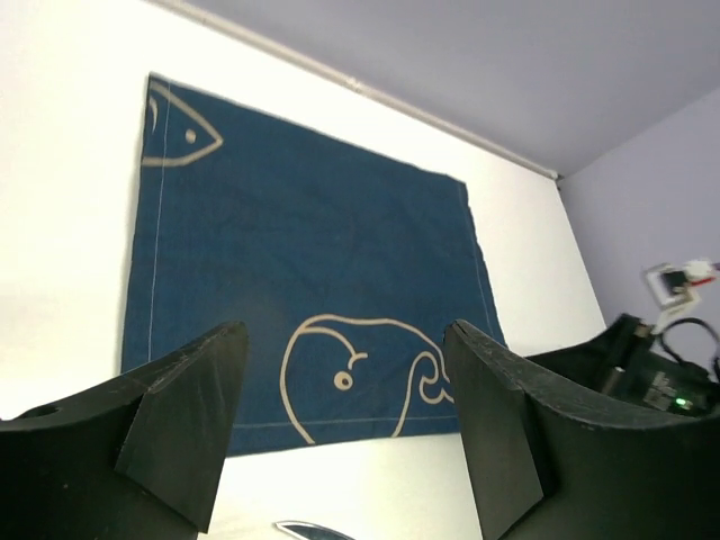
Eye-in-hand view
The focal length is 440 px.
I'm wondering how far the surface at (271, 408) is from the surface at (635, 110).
roughly 31.9 inches
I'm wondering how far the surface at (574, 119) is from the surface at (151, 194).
roughly 28.6 inches
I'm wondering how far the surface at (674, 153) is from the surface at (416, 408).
roughly 27.6 inches
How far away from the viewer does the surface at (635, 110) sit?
roughly 30.8 inches
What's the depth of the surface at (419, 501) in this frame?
roughly 16.7 inches
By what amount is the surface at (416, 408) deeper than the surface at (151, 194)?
roughly 3.0 inches
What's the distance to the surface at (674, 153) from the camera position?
roughly 31.0 inches
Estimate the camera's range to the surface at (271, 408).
roughly 14.8 inches
